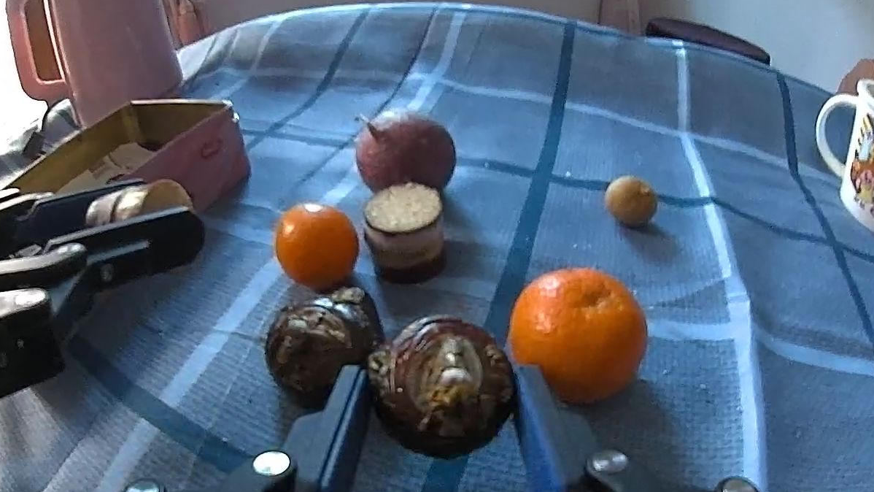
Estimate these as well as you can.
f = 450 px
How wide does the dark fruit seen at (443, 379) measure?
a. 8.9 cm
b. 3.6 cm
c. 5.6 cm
b
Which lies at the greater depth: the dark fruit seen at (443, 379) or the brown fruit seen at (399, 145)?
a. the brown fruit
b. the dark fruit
a
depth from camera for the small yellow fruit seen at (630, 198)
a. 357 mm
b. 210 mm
b
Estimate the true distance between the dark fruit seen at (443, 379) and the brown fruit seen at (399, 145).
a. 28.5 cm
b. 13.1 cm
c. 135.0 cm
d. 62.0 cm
b
